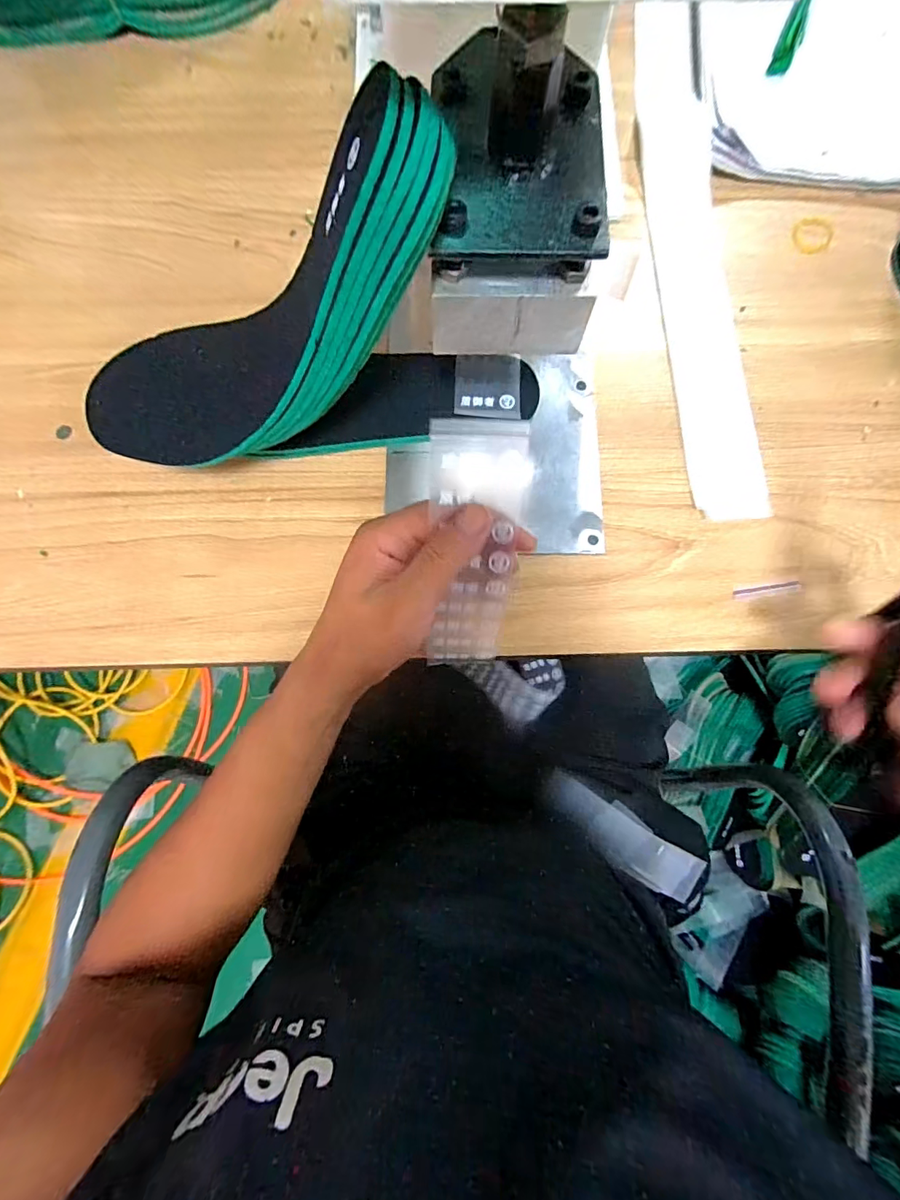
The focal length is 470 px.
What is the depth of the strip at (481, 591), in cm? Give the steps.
Endpoints: (481, 419), (480, 660)
Physical size ~ 12.4 cm
Size in pixels = sqrt((481 - 480)**2 + (660 - 419)**2) = 241 px
Distance = focal length * physical size / size in pixels = 470 * 12.4 / 241 = 24.2 cm
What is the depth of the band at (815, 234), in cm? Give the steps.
Endpoints: (791, 236), (833, 236)
Physical size ~ 3.1 cm
Size in pixels = 833 - 791 = 42 px
Distance = focal length * physical size / size in pixels = 470 * 3.1 / 42 = 34.7 cm
